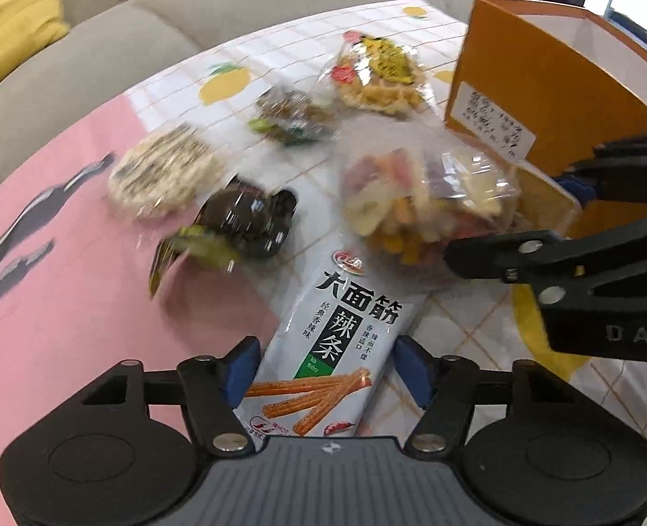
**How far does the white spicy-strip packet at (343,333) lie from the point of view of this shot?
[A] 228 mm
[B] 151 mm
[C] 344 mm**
B

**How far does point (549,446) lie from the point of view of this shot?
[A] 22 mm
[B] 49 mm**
B

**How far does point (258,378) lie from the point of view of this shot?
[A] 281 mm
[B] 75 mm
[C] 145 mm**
C

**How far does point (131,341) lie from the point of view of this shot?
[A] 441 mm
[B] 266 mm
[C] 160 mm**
C

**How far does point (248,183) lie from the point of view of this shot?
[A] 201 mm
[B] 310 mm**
A

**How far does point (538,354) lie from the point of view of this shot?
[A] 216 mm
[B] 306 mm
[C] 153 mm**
C

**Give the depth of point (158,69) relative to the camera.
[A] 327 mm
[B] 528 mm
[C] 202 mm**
A

